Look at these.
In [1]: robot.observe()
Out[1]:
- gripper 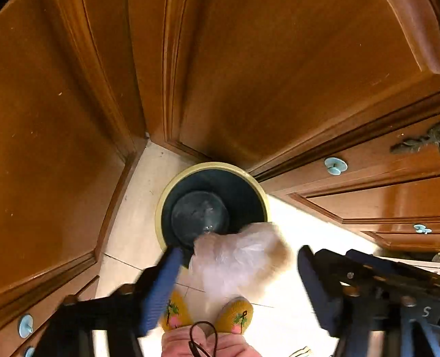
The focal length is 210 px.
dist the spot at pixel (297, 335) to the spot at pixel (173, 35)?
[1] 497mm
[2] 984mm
2
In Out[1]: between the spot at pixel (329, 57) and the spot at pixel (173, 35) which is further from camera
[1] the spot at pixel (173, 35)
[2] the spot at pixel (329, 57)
1
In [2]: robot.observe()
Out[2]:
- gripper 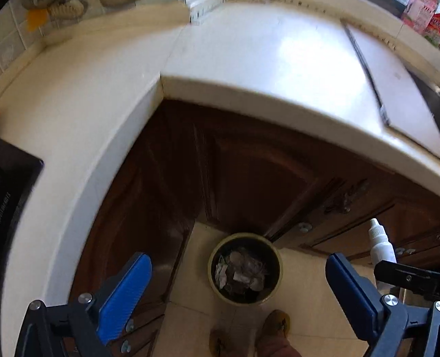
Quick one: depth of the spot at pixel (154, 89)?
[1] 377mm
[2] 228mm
2
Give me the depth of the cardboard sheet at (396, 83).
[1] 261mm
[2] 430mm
1
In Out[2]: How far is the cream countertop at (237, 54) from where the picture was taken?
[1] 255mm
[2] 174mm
1
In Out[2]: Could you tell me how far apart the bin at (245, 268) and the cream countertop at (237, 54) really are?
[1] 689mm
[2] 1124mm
1
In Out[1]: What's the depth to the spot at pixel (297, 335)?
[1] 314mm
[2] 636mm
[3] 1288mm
2
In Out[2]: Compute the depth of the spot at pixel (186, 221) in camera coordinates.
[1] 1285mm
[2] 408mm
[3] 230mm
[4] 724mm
4
